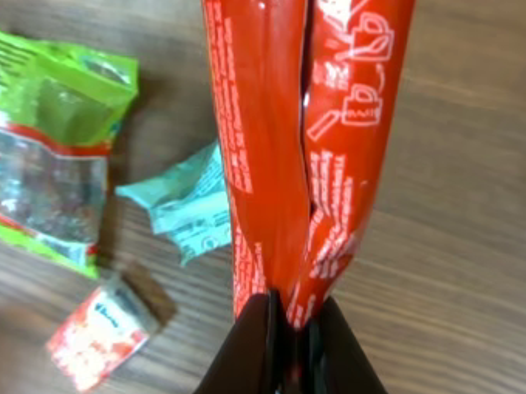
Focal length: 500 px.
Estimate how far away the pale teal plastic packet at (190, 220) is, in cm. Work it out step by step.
Actual size ≈ 6.1 cm
Edge pixels: (167, 171), (205, 252)
Size in the image = √((205 − 167)² + (252 − 171)²) = 89 px
Depth = focal length × actual size ÷ size in the image = 500 × 6.1 ÷ 89 = 34.3 cm
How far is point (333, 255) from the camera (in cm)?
8.2
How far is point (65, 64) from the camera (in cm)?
35.5
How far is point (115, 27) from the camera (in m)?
0.37
